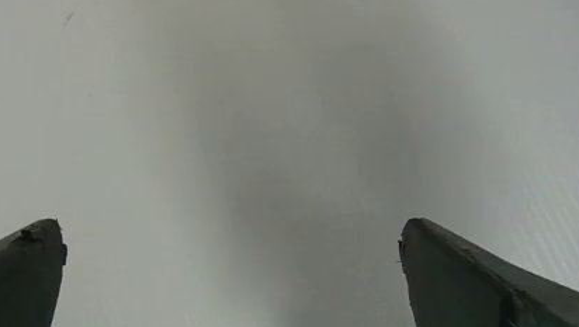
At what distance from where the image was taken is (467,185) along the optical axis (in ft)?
1.04

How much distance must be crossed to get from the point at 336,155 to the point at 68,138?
0.16 meters

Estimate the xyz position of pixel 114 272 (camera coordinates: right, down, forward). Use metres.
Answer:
(-0.101, 0.063, 0.343)

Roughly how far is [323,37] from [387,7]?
3.7 centimetres

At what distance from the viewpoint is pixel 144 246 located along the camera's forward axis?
13.47 inches

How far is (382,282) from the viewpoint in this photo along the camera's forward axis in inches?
12.62

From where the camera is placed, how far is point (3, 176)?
36.0 cm

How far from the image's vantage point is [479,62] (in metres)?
0.32

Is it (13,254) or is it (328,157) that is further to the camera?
(328,157)

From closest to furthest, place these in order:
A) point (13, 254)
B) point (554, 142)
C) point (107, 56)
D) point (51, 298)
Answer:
point (13, 254) < point (51, 298) < point (554, 142) < point (107, 56)

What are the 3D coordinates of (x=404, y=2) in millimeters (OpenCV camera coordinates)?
(61, -88, 333)

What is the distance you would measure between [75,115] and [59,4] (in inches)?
2.83

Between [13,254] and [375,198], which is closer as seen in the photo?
[13,254]

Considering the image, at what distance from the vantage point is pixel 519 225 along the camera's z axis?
1.026ft

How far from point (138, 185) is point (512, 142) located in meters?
0.20

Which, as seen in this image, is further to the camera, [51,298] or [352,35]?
[352,35]

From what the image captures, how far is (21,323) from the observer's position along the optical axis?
118mm

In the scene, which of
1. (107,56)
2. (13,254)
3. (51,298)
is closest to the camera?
(13,254)

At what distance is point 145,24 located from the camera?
1.164ft

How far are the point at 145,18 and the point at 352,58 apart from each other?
0.410ft

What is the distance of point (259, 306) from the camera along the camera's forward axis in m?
0.33

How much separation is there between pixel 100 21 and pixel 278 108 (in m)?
0.12

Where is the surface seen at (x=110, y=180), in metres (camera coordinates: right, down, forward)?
(-0.106, 0.009, 0.349)
